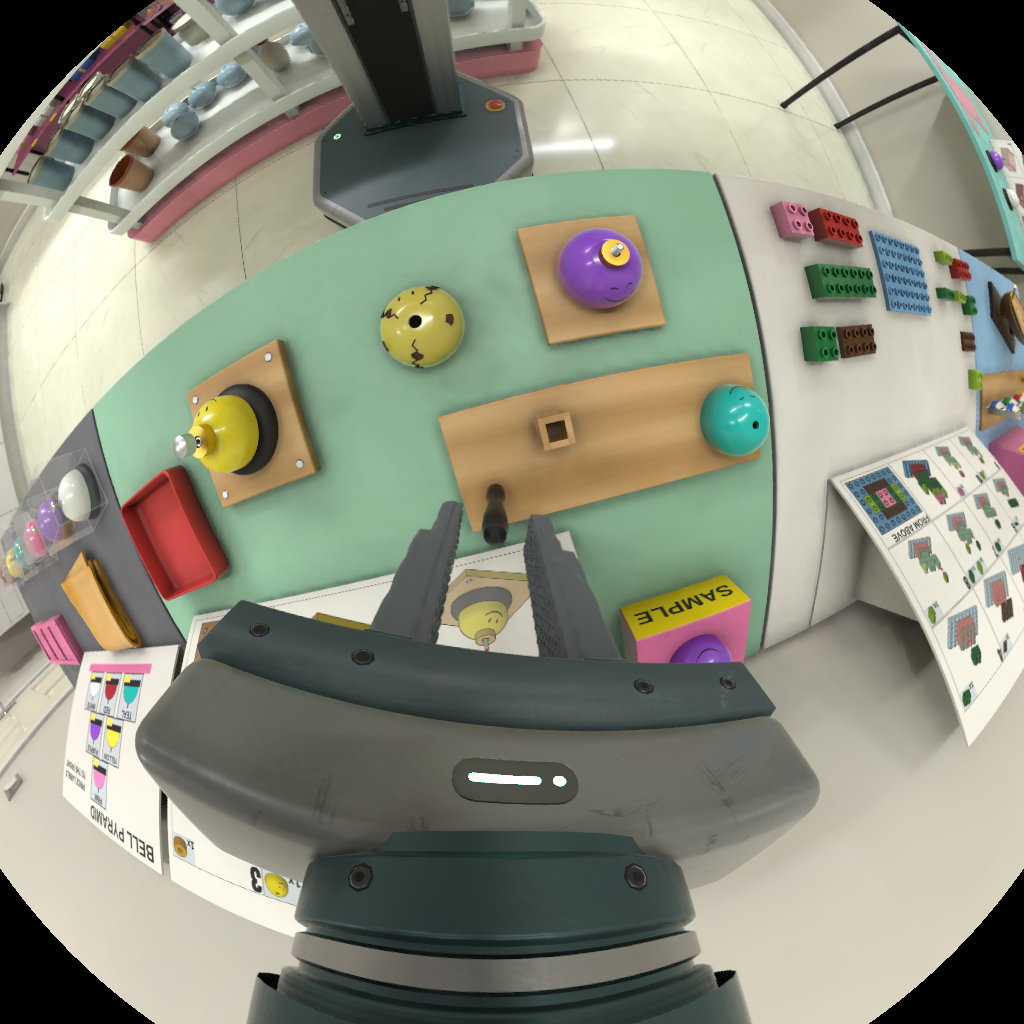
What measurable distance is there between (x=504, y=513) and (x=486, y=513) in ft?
0.03

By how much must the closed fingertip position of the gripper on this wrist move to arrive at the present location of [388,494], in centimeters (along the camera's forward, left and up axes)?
(7.1, 8.5, 2.2)

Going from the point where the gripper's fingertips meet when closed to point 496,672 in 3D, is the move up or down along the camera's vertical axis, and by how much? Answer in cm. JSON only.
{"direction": "down", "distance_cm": 2.3}

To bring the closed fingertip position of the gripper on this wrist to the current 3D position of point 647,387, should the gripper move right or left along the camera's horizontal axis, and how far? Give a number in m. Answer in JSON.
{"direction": "right", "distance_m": 0.108}

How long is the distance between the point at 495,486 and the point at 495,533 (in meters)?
0.08

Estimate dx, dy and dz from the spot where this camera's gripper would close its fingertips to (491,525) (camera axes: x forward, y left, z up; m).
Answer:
(-0.012, 0.001, 0.002)

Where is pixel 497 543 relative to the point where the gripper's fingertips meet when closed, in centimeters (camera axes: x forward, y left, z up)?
(-1.3, -0.2, -0.7)

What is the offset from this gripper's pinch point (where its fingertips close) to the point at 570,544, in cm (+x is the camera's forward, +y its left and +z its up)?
(7.2, -5.4, -1.5)

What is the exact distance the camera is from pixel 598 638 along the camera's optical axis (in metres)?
0.10

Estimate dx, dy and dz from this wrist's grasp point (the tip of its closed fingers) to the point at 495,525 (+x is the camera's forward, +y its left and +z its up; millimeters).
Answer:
(-13, -1, 2)

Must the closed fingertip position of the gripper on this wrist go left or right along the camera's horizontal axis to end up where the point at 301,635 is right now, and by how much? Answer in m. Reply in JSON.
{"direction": "left", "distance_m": 0.034}

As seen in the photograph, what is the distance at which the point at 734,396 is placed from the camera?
0.23 m

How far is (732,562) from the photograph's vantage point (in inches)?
12.27

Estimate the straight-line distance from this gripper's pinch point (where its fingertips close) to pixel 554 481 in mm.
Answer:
82

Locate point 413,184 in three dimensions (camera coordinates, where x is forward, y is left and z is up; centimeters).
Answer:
(61.0, 22.6, 75.0)

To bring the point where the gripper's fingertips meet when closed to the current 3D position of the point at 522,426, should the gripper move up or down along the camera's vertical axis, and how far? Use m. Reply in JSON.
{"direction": "up", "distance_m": 0.069}

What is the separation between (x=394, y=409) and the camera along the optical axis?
25.8cm

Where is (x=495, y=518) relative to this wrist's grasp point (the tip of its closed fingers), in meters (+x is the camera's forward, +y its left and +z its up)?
(-0.005, -0.001, 0.005)

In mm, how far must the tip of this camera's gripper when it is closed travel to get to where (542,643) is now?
93
